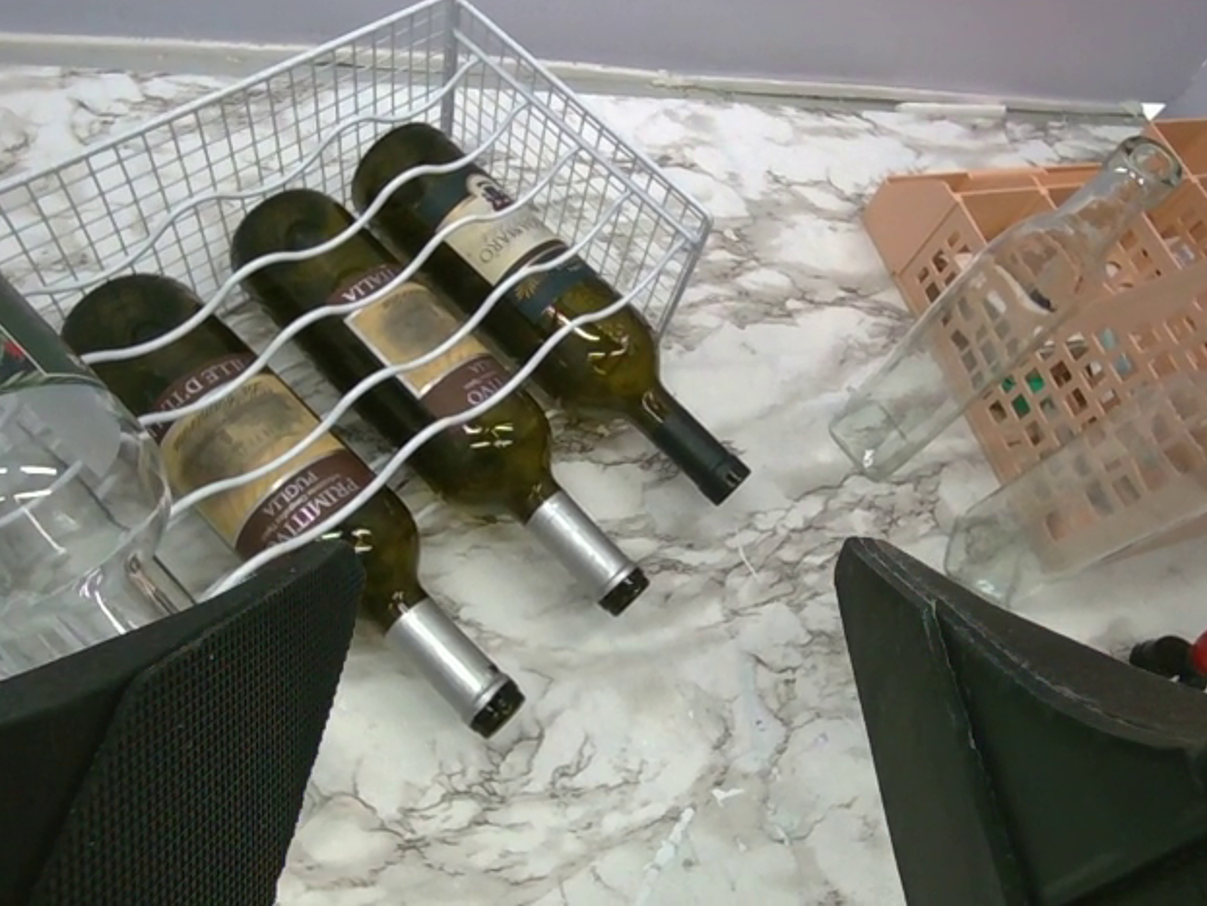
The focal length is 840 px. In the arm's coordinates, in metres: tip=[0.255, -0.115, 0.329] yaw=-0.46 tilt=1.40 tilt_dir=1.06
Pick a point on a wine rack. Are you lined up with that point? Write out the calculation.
Wine rack: pixel (451, 55)
Where the gripper would land if lowered vertically: (464, 798)
Error right in the picture ~ -0.054 m
Error up in the picture ~ 0.397 m
Picture right, in the arm's axes = (cos(yaw), sin(yaw)) = (cos(-0.46), sin(-0.46)) = (0.896, -0.444)
Picture up, in the arm's axes = (-sin(yaw), cos(yaw)) = (0.444, 0.896)
Move = error right * picture right + error up * picture up = -0.054 * (0.896, -0.444) + 0.397 * (0.444, 0.896) = (0.128, 0.380) m
Target = tip + move = (0.255, -0.115) + (0.128, 0.380) = (0.383, 0.265) m
Distance to move = sqrt(0.128**2 + 0.380**2) = 0.401 m
Lined up (within 0.02 m)? 0.401 >= 0.02, so no
